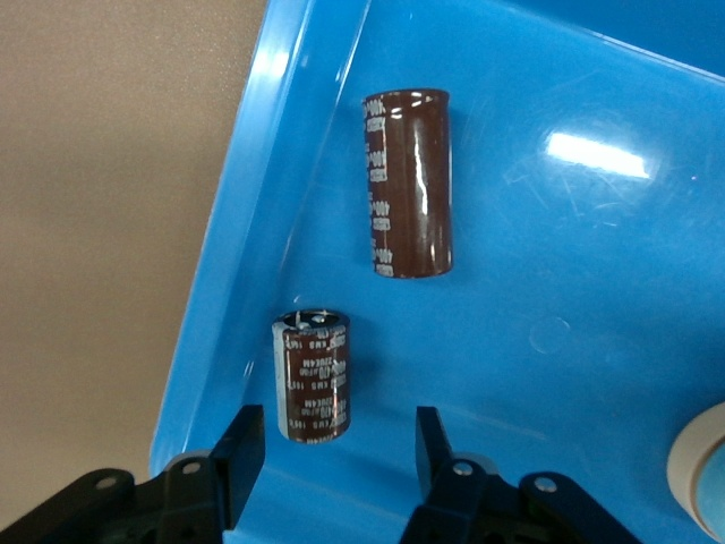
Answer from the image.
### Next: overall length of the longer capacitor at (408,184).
About 6 centimeters.

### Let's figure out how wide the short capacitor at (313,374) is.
About 3 centimeters.

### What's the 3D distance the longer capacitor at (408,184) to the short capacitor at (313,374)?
About 8 centimeters.

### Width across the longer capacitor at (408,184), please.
About 3 centimeters.

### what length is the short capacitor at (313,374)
About 5 centimeters.

